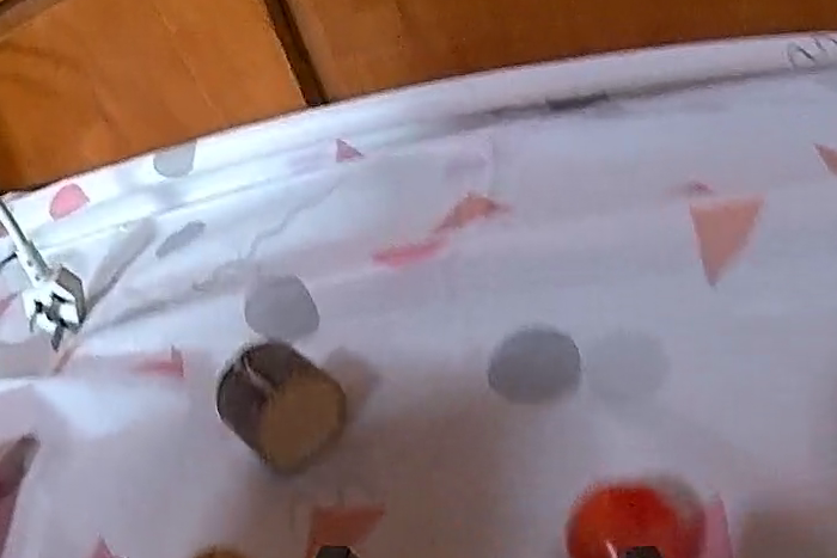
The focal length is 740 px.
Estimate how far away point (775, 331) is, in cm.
22.0
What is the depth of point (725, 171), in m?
0.284
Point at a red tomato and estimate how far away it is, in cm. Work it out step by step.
Position in the image: (618, 516)
Edge pixels: (568, 552), (685, 519)
Size in the image = √((685 - 568)² + (552 - 519)²) = 122 px
Actual size ≈ 2.9 cm
Depth = focal length · actual size / size in the image = 740 · 2.9 / 122 = 17.6 cm
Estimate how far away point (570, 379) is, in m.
0.229
